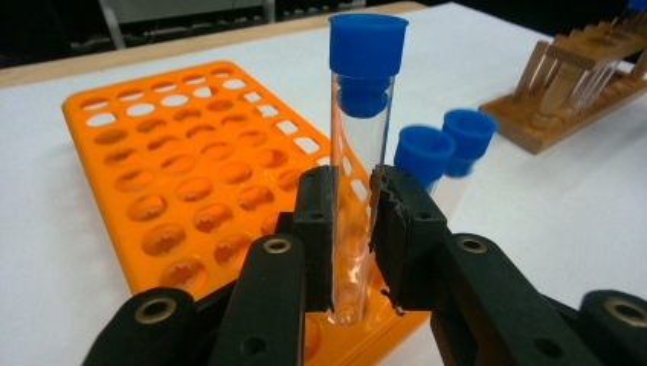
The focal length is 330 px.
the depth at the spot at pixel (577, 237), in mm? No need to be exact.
224 millimetres or so.
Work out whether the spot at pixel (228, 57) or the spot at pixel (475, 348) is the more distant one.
It's the spot at pixel (228, 57).
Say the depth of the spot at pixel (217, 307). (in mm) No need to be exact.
It's about 69 millimetres away.
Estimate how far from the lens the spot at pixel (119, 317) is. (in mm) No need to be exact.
Its depth is about 56 millimetres.
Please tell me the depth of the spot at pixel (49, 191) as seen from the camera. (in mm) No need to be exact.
I'd estimate 222 millimetres.
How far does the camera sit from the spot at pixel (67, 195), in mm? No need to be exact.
Approximately 220 millimetres.
